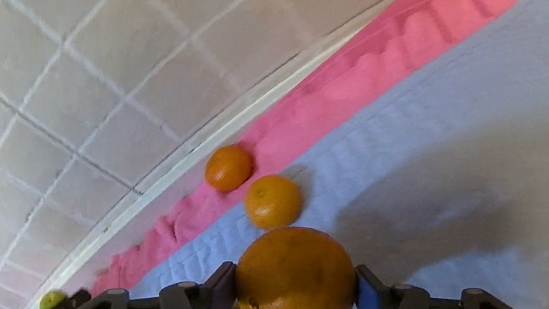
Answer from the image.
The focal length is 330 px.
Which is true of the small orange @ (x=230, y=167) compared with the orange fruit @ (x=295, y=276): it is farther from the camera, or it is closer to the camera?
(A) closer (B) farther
B
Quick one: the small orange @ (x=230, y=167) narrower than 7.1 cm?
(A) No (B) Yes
B
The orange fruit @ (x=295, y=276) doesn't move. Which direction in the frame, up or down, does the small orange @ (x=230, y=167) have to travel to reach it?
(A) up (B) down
B
